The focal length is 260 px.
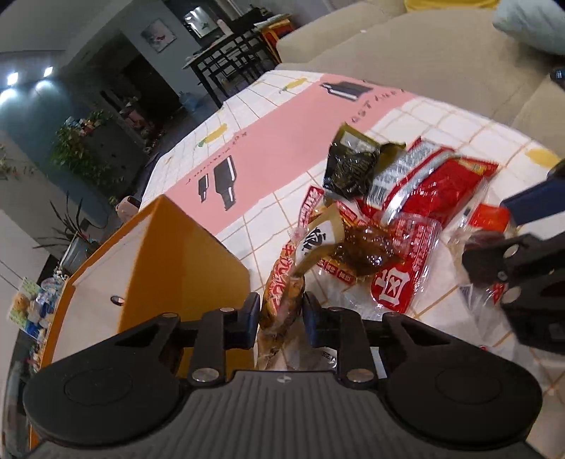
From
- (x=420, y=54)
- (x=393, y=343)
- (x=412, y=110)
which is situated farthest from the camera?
(x=420, y=54)

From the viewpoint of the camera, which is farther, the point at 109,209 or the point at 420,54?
the point at 109,209

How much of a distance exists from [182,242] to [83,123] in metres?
3.740

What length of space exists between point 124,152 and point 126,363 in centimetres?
374.3

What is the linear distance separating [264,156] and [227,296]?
25.8 centimetres

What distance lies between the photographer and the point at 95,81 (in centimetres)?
343.1

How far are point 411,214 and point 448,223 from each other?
3.7cm

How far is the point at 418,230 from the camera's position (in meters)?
0.163

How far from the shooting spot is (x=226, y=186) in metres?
0.407

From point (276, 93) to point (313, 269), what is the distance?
0.554 meters

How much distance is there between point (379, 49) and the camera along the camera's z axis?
1.555ft

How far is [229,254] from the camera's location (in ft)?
0.784

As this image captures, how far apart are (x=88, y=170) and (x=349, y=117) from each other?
9.910 feet

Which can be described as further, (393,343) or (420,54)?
(420,54)

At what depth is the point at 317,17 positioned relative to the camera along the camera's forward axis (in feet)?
5.873

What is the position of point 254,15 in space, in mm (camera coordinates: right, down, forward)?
(-334, -2516, 2200)

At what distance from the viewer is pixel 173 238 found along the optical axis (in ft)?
0.579

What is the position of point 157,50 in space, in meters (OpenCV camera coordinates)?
(-2.266, -3.334, 3.438)

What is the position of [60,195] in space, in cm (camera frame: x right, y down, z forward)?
(-217.6, -40.0, 184.5)

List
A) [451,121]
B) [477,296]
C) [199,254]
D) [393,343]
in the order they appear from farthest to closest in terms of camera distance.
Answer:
[451,121]
[199,254]
[477,296]
[393,343]

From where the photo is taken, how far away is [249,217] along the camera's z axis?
0.316 metres

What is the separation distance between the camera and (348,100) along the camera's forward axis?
14.50 inches

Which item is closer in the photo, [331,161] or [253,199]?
[331,161]
